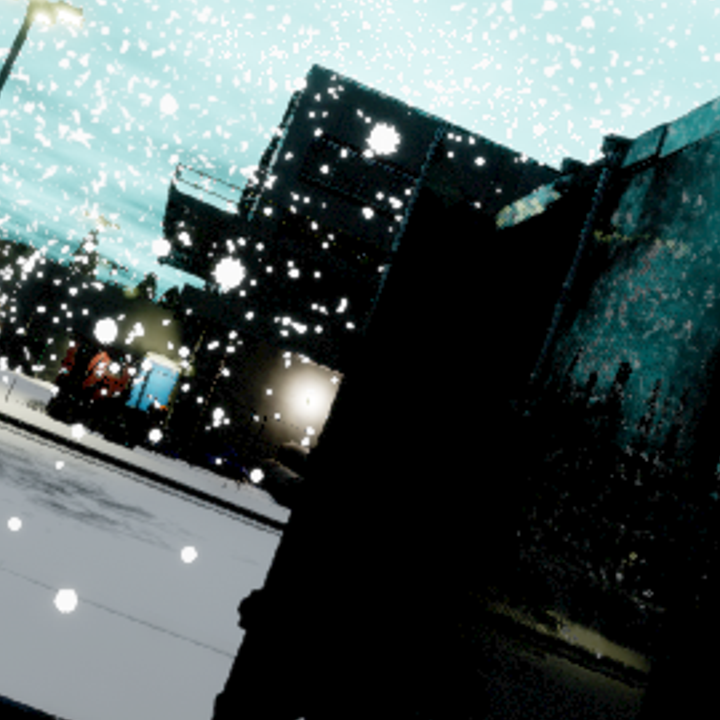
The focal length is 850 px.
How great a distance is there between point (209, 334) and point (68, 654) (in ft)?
80.9

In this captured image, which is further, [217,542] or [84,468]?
[84,468]

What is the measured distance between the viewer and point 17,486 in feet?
40.7

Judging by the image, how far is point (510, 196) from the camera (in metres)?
33.2

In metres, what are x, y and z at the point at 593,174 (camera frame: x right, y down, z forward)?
(0.90, -0.75, 3.49)

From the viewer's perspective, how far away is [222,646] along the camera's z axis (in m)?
7.78

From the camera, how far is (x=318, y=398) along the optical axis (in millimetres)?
31470

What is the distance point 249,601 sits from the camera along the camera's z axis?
3.39 m

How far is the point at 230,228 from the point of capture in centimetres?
2903

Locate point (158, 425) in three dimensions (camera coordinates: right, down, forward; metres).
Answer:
(-7.41, 2.30, 30.52)

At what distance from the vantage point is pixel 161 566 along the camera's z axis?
11359 millimetres

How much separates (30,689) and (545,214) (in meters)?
4.10

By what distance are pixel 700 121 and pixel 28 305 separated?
36.9 m

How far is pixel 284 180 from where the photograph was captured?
30971mm

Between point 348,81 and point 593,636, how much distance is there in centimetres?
3151

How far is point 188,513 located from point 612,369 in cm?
1509

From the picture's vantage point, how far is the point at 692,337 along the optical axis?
7.89 ft

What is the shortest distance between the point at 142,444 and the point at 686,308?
933 inches

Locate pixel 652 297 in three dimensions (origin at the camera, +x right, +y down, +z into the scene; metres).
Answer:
(0.86, -0.20, 2.71)
